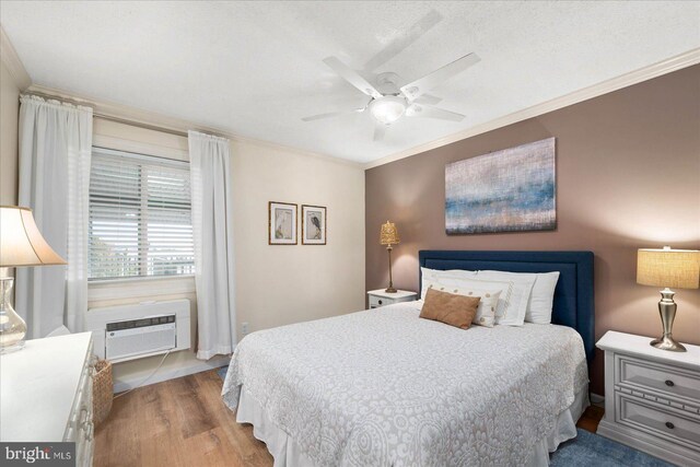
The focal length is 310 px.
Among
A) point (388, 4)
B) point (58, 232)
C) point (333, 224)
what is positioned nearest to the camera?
point (388, 4)

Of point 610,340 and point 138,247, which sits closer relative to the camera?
point 610,340

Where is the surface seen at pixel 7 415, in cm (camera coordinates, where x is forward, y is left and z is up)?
(88, 99, -52)

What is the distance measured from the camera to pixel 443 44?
1.91 meters

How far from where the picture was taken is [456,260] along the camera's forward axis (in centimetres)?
334

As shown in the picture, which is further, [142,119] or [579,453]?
[142,119]

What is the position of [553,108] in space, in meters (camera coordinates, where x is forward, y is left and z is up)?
(2.70, -1.80, 1.10)

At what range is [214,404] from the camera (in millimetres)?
2574

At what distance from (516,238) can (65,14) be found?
366 centimetres

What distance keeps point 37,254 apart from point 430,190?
345cm

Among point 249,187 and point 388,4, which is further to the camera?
point 249,187

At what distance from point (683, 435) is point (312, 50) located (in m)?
3.27

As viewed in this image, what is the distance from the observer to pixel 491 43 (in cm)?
191

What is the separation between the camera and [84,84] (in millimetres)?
2387

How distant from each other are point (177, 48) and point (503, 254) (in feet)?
10.3

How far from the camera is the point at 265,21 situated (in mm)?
1723

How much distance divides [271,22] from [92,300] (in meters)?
2.70

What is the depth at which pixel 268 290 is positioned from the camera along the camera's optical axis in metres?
3.70

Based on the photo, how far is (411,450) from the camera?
1.12 metres

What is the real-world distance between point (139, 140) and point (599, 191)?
410cm

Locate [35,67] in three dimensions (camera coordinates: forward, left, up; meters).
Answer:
(2.15, 2.21, 1.17)

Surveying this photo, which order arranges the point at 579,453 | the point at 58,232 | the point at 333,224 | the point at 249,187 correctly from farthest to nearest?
1. the point at 333,224
2. the point at 249,187
3. the point at 58,232
4. the point at 579,453

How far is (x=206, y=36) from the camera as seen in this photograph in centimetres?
185
